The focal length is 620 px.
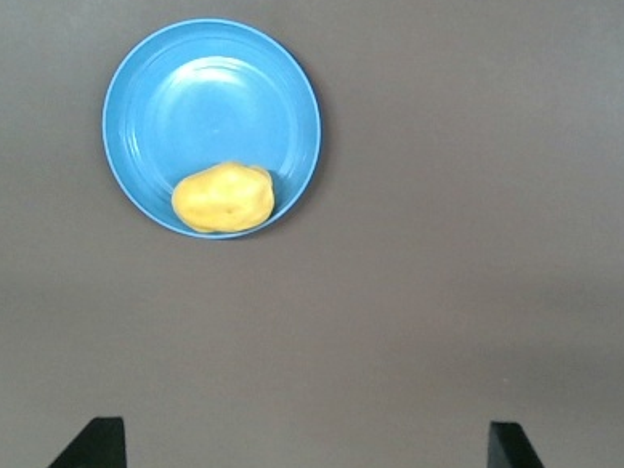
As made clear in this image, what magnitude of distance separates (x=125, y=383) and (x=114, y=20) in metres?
0.355

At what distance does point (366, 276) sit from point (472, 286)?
4.09 inches

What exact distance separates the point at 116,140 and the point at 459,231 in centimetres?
33.4

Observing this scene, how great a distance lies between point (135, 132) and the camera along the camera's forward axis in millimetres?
589

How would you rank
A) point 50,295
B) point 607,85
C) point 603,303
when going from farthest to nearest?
point 50,295 → point 603,303 → point 607,85

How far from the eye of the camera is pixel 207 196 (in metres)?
0.552

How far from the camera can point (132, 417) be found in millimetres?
649

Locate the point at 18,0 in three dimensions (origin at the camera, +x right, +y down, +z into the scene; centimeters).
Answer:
(-27.1, -21.7, 58.2)

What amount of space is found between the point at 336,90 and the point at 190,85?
5.36 inches

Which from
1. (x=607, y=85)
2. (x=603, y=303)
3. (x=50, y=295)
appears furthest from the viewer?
(x=50, y=295)

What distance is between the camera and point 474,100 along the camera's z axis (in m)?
0.569

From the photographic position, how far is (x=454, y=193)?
0.586 metres

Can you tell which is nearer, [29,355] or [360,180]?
[360,180]

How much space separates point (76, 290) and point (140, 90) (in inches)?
8.21

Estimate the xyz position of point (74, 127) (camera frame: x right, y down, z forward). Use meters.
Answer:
(-0.224, -0.102, 0.600)

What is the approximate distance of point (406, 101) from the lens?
1.882 feet

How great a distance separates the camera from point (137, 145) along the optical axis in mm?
591

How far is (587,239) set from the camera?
58.4 centimetres

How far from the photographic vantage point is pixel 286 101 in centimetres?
57.7

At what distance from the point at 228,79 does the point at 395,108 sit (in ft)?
0.518

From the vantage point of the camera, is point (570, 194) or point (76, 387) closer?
point (570, 194)

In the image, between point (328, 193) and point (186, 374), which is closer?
point (328, 193)

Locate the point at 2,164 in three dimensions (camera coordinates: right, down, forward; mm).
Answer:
(-296, -68, 612)
